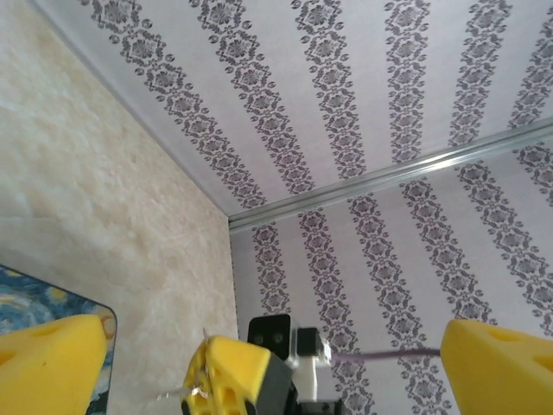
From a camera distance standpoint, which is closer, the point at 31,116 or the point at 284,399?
the point at 284,399

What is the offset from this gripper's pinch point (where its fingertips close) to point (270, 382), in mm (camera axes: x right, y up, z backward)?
(-1, -66, -103)

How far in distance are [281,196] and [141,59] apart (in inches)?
19.15

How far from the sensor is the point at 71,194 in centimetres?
38.6

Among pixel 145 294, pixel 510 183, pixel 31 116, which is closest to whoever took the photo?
pixel 31 116

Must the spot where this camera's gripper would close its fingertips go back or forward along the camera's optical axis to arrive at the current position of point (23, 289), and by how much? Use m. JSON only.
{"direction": "forward", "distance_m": 0.126}

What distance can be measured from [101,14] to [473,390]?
22.61 inches

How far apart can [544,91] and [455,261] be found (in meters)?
0.408

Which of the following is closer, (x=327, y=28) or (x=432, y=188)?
(x=327, y=28)

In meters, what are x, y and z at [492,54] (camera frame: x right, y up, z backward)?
(0.411, 0.289, -0.622)

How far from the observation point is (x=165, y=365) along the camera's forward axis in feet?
1.506

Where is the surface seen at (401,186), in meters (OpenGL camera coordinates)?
(0.329, 0.061, -0.855)

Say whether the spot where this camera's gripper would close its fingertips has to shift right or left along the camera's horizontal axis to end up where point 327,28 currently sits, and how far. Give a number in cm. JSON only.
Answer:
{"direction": "right", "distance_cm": 9.0}

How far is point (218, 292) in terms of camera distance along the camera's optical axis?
695 millimetres

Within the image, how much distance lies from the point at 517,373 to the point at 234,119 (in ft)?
2.120

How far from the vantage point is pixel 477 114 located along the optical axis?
74.5 centimetres

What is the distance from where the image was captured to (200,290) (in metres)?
0.623

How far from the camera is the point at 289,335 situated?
27.8 centimetres

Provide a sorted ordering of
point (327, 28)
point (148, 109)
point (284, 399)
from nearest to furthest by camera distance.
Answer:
1. point (284, 399)
2. point (327, 28)
3. point (148, 109)

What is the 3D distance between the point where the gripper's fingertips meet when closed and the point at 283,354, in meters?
0.193

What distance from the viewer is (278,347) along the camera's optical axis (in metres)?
0.274

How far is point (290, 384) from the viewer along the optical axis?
218 millimetres

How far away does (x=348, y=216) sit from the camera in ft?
2.836

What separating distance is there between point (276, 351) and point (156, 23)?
18.68 inches

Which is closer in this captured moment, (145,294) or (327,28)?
(145,294)

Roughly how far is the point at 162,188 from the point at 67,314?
37.5 cm

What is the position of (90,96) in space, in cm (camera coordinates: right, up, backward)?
(-25.3, 16.0, -47.3)
